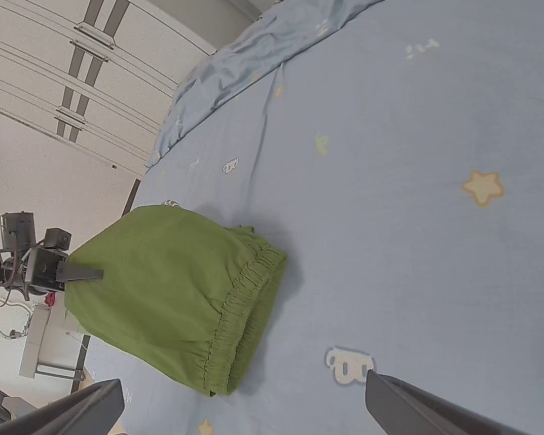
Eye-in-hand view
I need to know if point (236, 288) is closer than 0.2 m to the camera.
no
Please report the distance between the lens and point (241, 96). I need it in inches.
27.6 in
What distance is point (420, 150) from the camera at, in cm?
26.6 cm
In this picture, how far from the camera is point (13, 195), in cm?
175.1 cm
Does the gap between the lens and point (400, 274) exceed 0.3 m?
no
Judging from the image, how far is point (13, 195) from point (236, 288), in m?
2.769 m
